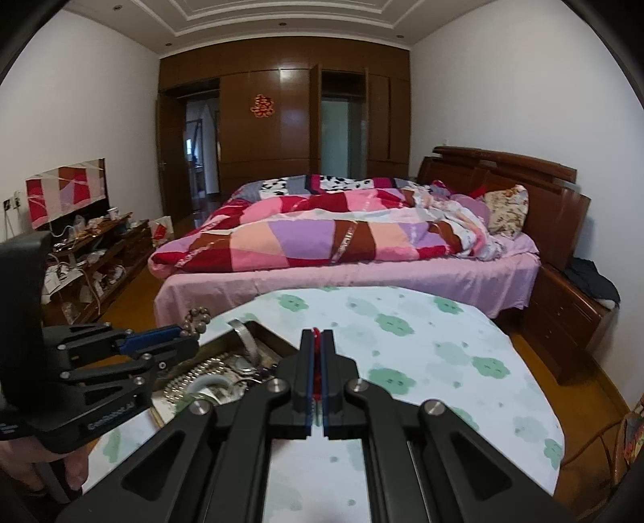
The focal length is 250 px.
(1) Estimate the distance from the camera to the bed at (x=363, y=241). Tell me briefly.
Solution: Estimated at 96.1 cm.
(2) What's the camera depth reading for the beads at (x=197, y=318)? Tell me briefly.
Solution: The camera is 19.8 cm from the beads at (x=197, y=318).
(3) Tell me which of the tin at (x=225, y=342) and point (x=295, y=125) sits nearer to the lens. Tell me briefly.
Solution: The tin at (x=225, y=342) is in front.
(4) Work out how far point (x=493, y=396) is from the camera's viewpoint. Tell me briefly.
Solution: It's roughly 24.5 cm from the lens.
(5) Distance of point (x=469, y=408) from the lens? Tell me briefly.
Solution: Estimated at 24.1 cm.
